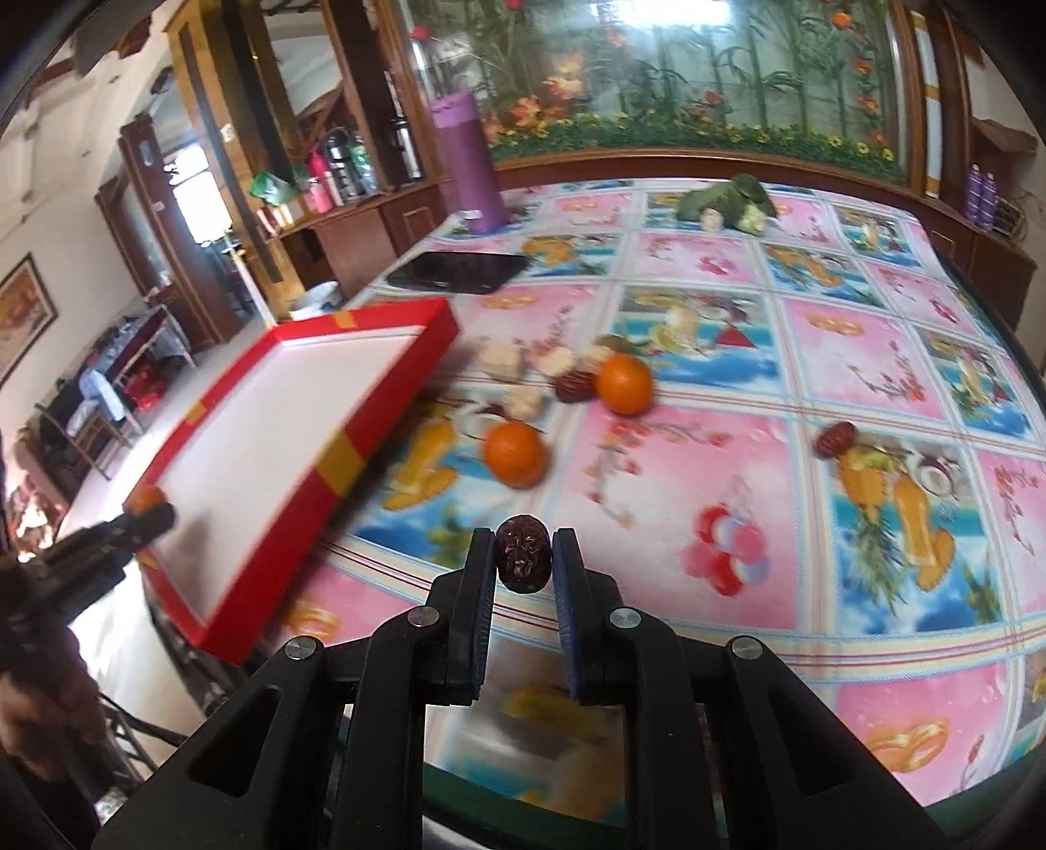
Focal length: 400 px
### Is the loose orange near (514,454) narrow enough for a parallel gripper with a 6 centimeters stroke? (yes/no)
yes

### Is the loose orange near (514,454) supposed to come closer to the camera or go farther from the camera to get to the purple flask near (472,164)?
farther

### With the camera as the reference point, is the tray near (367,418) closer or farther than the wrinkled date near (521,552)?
farther

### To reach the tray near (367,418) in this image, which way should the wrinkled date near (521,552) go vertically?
up

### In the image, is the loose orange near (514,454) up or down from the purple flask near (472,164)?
down

